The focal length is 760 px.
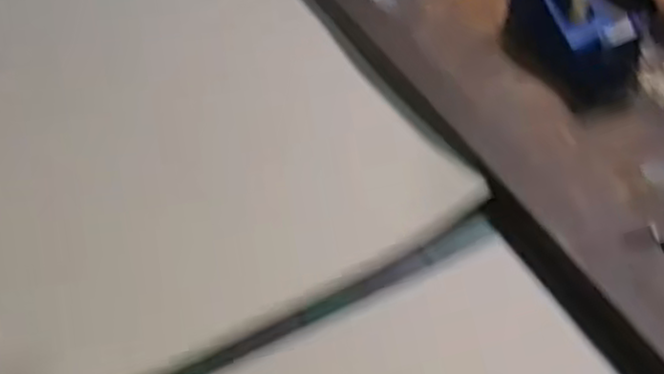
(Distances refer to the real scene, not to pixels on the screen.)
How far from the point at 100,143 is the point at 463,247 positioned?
39.3cm

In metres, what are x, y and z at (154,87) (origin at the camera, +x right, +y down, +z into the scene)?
(-0.192, -0.108, 0.839)

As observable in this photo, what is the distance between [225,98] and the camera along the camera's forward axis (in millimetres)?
829

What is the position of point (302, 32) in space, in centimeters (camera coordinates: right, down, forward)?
(-3.3, -17.4, 85.6)

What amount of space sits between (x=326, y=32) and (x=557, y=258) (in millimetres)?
386

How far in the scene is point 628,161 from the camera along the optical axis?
0.694 m

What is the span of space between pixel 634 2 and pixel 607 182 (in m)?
1.576

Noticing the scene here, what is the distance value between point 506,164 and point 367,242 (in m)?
0.141

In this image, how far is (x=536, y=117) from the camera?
73.6 cm

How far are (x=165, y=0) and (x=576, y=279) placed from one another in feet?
1.905

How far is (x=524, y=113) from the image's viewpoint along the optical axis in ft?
2.420

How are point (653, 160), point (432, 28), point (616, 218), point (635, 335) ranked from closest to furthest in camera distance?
point (635, 335) < point (616, 218) < point (653, 160) < point (432, 28)

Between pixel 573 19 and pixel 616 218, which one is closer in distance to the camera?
pixel 616 218

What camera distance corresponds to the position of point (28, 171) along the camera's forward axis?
2.529 ft

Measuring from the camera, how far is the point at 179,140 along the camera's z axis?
806 mm

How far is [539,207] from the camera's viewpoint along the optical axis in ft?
2.022

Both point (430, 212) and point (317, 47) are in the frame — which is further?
point (317, 47)

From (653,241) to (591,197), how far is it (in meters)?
0.063

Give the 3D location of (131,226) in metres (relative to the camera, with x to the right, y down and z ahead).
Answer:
(-0.189, 0.037, 0.738)

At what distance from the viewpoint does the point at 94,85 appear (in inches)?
33.06

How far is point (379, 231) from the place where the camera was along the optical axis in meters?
0.680

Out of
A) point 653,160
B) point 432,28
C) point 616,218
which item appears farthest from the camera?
point 432,28
